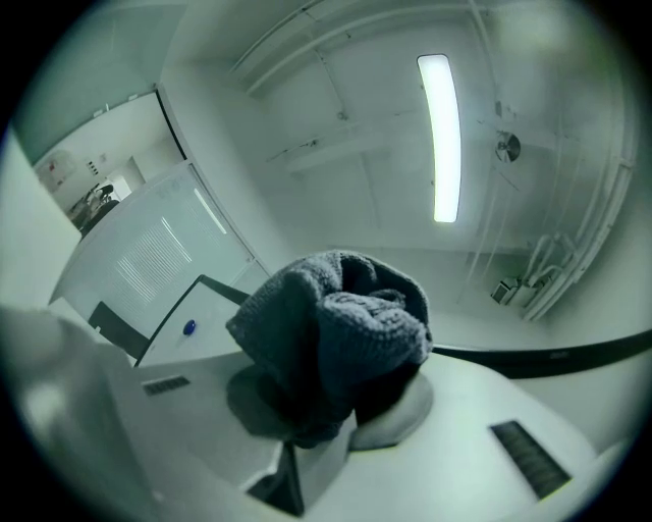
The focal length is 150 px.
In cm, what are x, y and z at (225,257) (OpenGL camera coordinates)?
(-114.9, 3.0, -149.0)

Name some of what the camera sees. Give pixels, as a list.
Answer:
- cloth (336, 327)

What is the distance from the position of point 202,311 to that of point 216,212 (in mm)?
1601

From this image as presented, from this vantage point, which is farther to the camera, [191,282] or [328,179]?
[328,179]

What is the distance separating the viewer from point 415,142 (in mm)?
1308

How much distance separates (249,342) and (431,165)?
6.966ft

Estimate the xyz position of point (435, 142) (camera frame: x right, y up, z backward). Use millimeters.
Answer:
(669, 754, -723)

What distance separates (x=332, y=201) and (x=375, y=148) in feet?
3.380

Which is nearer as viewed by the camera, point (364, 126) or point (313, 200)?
point (364, 126)

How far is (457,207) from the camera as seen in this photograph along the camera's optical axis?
93.1cm

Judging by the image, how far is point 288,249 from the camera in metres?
2.274

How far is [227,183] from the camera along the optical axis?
140.6 cm

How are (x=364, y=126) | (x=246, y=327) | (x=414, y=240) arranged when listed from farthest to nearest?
(x=414, y=240) → (x=364, y=126) → (x=246, y=327)

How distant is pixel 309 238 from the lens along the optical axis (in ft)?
8.649

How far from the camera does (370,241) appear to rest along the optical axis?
2635 millimetres

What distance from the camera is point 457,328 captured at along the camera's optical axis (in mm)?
1564

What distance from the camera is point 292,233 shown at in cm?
231.4

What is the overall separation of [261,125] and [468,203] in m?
2.869
